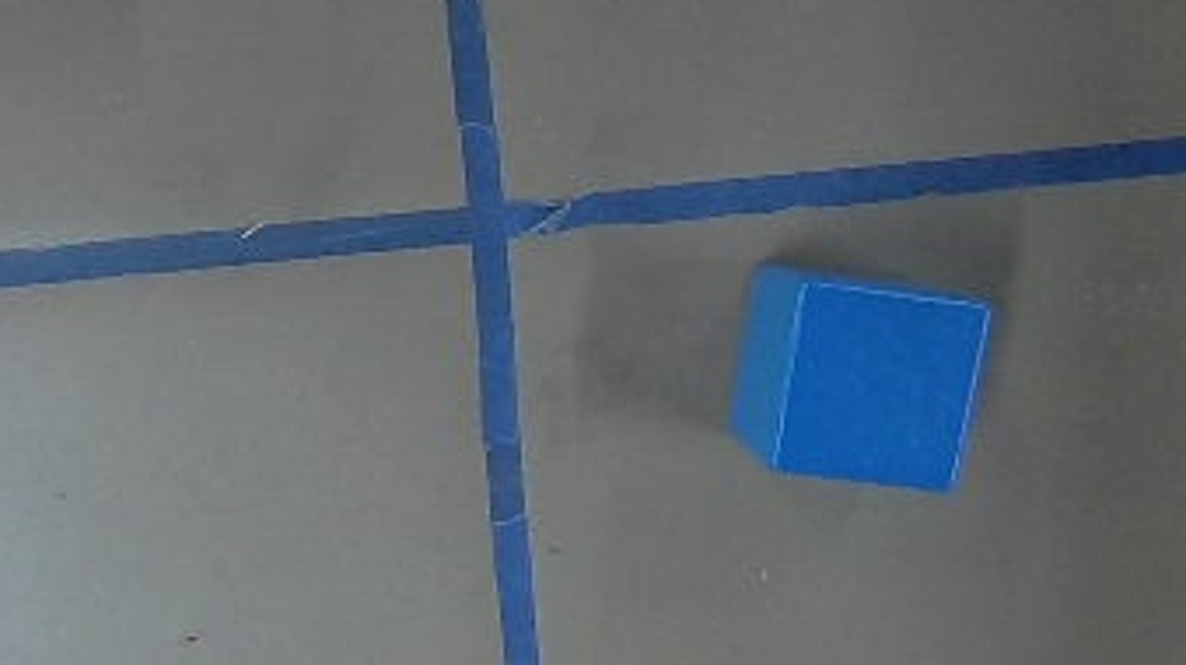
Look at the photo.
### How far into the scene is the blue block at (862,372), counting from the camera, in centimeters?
Approx. 40.7 cm.

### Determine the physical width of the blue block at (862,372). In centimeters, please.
Approx. 6.0 cm.

